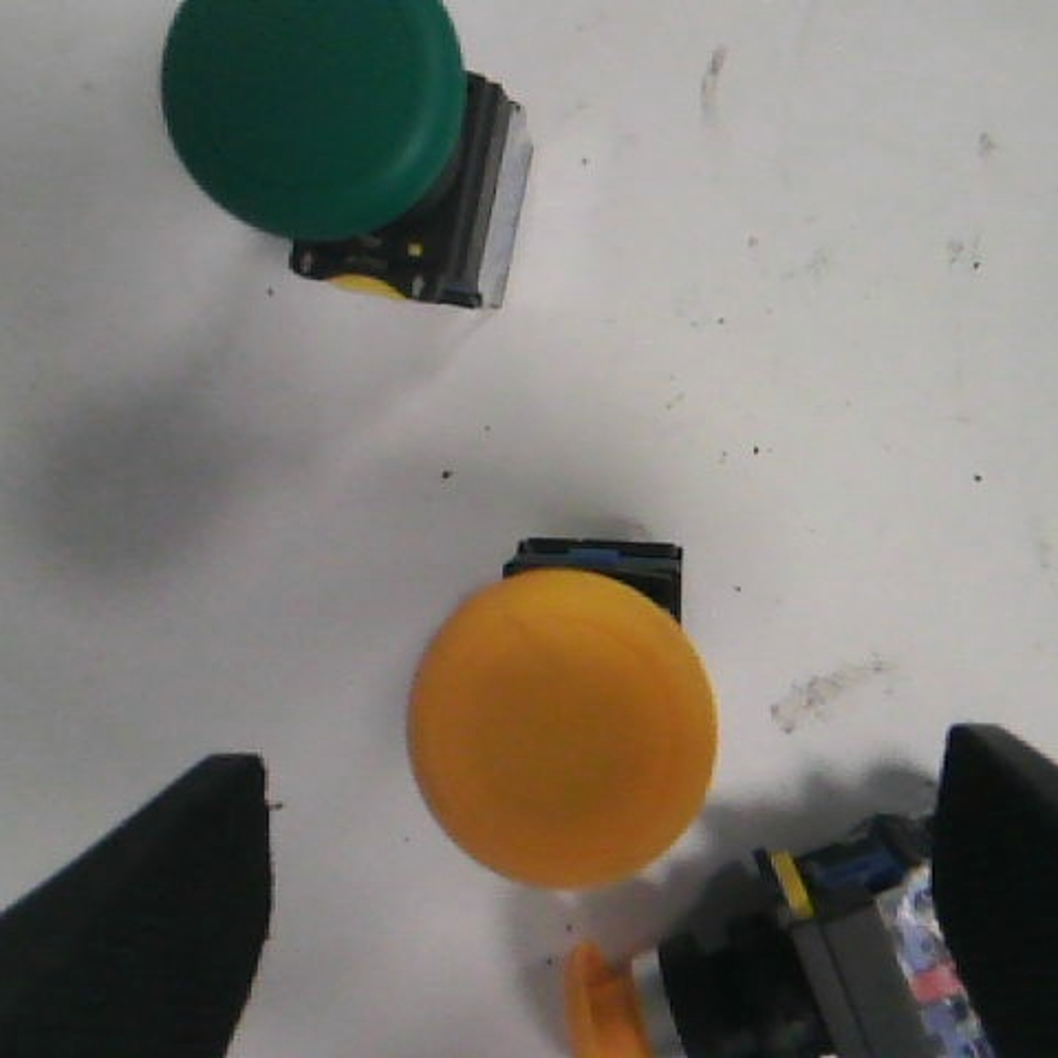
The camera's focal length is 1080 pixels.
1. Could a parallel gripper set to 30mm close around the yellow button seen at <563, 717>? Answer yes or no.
no
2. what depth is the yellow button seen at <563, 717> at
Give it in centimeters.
14.4cm, roughly.
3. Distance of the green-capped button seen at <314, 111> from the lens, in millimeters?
I'd estimate 147mm.
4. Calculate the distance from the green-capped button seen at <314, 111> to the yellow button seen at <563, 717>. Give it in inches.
roughly 3.5in
